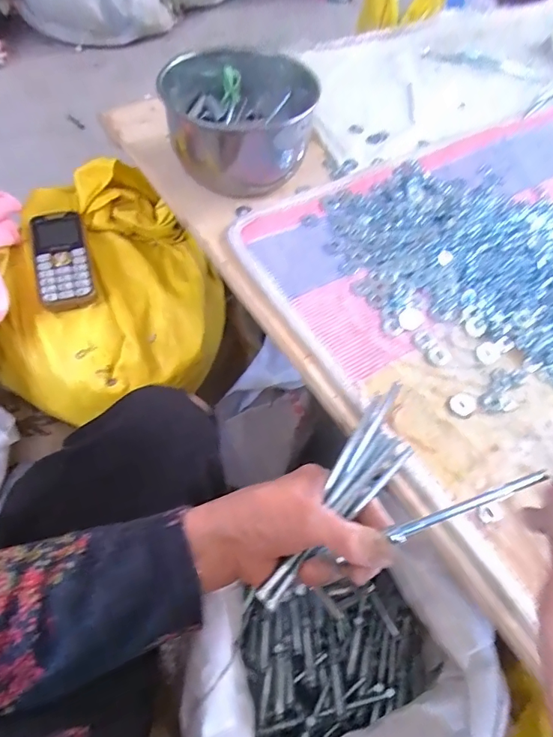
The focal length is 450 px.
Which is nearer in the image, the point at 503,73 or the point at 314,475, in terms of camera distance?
the point at 314,475

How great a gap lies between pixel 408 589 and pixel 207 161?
49.1 centimetres

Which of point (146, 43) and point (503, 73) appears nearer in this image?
point (503, 73)

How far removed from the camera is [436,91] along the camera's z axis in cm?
68.6

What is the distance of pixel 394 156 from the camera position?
57.2 centimetres

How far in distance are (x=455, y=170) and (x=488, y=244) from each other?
159mm

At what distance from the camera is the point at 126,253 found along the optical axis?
0.524 meters

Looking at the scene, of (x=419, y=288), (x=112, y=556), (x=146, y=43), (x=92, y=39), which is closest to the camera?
(x=112, y=556)

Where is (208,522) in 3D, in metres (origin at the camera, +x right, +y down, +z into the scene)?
(-0.045, 0.102, 0.297)

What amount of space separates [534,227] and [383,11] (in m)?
1.052

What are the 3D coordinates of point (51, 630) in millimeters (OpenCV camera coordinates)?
(-141, 163, 280)

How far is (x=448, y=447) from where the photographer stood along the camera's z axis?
35.7 cm

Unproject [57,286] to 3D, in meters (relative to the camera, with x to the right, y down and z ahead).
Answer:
(-0.230, -0.086, 0.469)

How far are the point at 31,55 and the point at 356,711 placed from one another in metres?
1.800

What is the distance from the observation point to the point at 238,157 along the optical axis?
478 millimetres

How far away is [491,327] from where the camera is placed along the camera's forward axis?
42.6 cm

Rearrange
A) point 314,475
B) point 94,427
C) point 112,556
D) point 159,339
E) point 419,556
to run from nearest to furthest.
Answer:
1. point 112,556
2. point 314,475
3. point 94,427
4. point 419,556
5. point 159,339

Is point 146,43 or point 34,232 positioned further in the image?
point 146,43

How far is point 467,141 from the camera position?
0.607 metres

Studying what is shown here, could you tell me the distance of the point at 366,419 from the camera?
1.052 feet

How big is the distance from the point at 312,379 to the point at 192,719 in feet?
0.946

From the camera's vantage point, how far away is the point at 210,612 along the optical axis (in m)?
0.390

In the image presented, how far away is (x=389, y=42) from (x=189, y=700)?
0.947 meters
